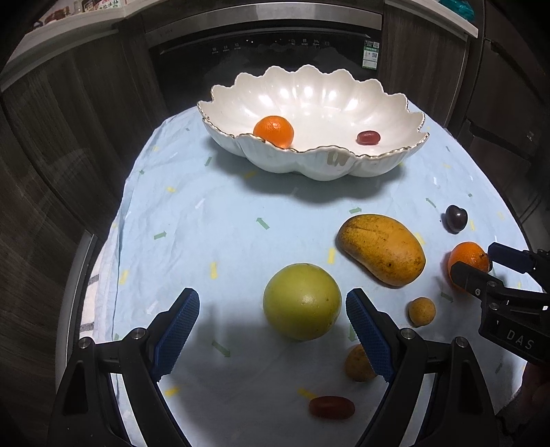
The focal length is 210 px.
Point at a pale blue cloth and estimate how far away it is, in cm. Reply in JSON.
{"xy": [206, 213], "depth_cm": 19.9}
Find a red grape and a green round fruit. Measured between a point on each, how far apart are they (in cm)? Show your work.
Red grape: at (367, 137), depth ≈ 23.2 cm
Green round fruit: at (301, 302), depth ≈ 10.8 cm
Offset across the image ≈ 19.1 cm
Depth offset = 23.2 − 10.8 = 12.4 cm
Straight-line distance = √(offset across the image² + depth offset²) = √(19.1² + 12.4²) = 22.8 cm
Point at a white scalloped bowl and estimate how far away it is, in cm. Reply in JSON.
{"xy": [329, 161], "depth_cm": 14.9}
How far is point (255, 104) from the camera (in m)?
0.28
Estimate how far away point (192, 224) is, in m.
0.19
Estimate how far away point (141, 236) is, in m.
0.19
